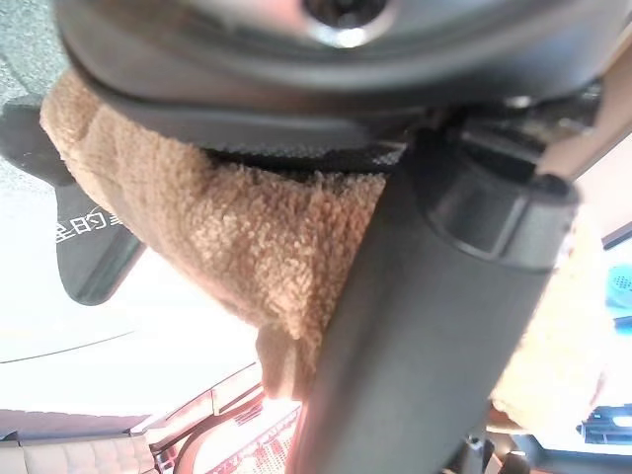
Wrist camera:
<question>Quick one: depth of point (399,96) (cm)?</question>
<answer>5.3 centimetres</answer>
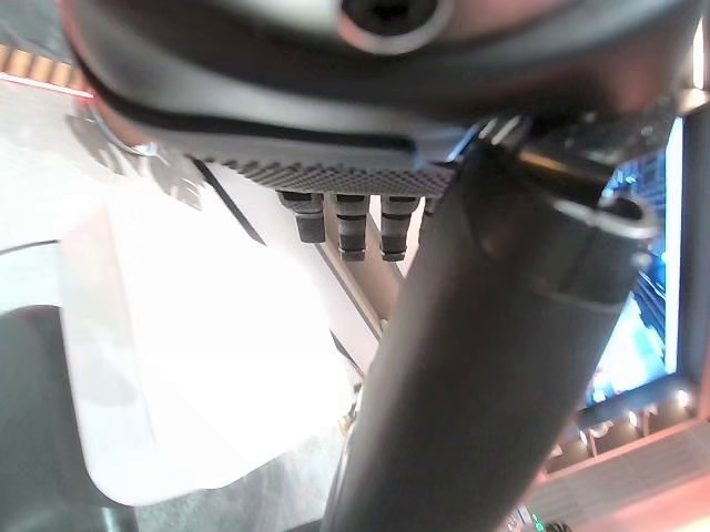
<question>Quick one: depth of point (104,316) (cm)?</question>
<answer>27.0 centimetres</answer>
